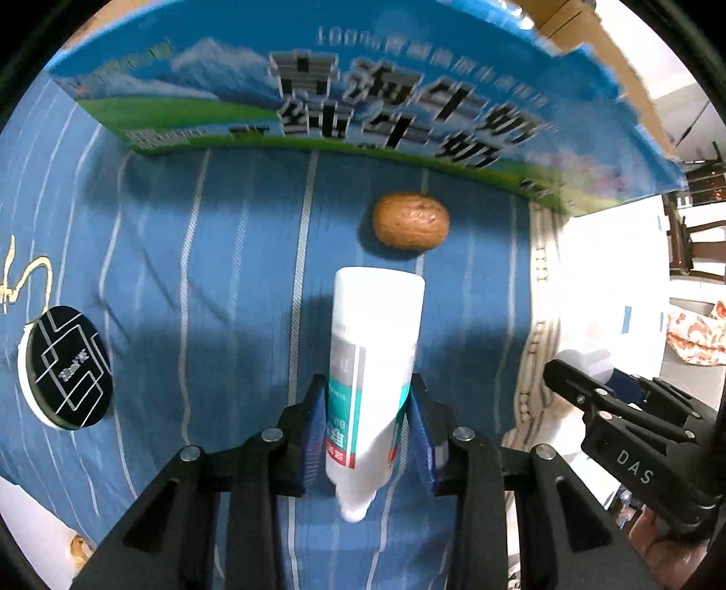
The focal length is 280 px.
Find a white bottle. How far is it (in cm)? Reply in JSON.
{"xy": [376, 304], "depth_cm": 8.8}
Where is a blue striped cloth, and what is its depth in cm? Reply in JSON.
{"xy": [200, 263], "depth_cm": 12.6}
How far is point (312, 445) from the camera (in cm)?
7.9
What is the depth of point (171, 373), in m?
0.125
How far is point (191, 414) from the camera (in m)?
0.127
